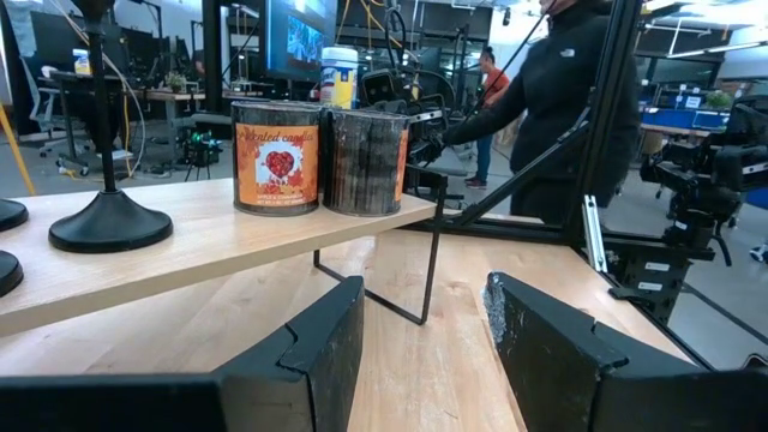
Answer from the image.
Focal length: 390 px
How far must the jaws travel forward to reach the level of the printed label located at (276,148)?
21 cm
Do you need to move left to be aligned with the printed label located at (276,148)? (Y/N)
Y
